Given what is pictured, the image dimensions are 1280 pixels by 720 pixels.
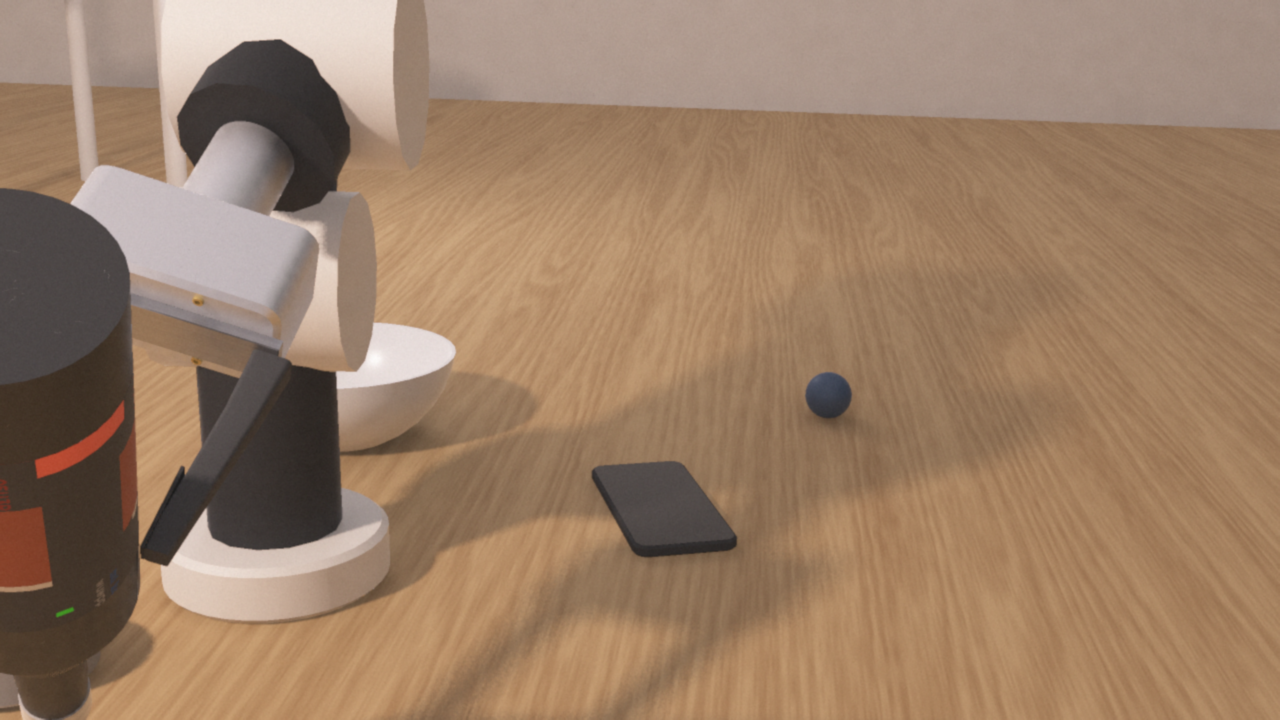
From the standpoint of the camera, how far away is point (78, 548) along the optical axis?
45.5 centimetres

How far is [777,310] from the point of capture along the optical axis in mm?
1494

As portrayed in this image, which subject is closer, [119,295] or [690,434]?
[119,295]

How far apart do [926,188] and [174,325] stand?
190.3 cm

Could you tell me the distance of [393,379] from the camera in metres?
1.134

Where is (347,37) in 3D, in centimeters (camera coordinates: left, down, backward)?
(14.3, -15.7, -65.1)

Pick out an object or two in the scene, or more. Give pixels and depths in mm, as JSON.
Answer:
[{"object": "ball", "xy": [828, 395], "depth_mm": 1126}]

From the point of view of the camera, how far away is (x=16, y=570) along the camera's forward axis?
44.8 centimetres

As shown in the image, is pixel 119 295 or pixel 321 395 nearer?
pixel 119 295

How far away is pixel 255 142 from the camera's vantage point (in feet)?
2.076

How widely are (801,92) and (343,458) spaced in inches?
101.13

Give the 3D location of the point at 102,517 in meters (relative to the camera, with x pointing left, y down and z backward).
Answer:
(0.183, 0.054, -0.454)

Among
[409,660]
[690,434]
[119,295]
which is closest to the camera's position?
[119,295]

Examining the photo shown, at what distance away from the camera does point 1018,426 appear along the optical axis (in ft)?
3.746

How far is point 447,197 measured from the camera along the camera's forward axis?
211.5 cm

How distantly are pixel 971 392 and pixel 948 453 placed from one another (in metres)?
0.170

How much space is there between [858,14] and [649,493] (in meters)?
2.616

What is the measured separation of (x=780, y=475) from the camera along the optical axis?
1.020 meters
